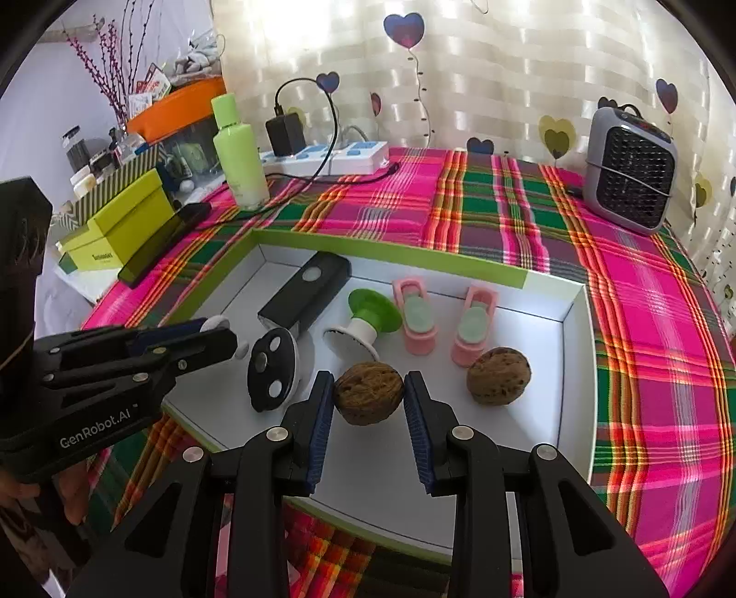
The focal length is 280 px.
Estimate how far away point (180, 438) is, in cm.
13.4
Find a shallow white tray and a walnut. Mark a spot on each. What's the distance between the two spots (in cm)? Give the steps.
Shallow white tray: pixel (369, 493), depth ≈ 10.9 cm
Walnut: pixel (369, 391), depth ≈ 10.8 cm
Gap across the image ≈ 5.2 cm
Depth gap = 10.9 − 10.8 = 0.1 cm
Straight-line distance = √(gap across the image² + depth gap²) = √(5.2² + 0.1²) = 5.2 cm
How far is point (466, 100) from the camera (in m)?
0.327
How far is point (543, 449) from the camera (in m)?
0.064
